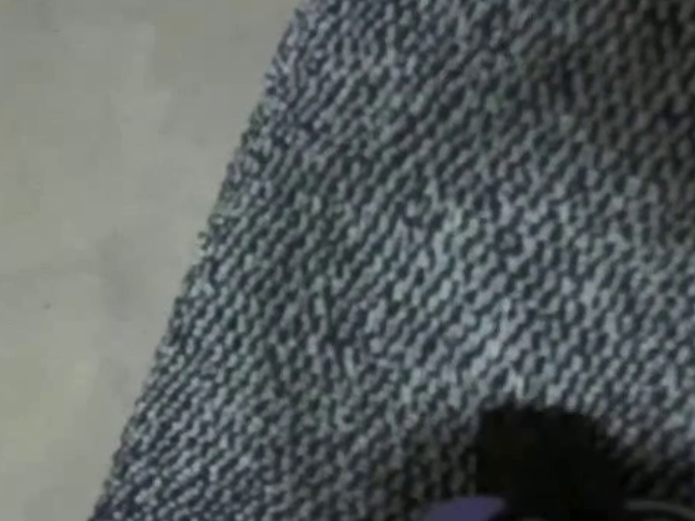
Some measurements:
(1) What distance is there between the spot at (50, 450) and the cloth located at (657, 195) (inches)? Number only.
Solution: 5.9
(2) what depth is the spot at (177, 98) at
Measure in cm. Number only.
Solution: 25.2
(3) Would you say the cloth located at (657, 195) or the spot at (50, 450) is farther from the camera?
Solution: spot at (50, 450)
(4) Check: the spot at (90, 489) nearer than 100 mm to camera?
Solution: no
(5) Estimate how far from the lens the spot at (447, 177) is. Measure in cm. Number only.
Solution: 17.8
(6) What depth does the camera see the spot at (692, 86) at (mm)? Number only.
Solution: 166
